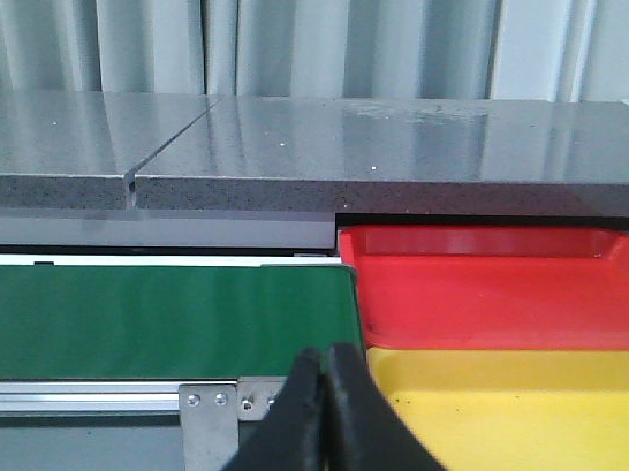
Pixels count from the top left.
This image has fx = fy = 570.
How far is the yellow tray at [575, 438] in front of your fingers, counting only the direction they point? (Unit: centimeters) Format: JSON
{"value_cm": 21.1}

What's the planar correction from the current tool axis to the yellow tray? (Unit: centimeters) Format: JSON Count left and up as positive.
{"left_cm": -16.3, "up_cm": -18.8}

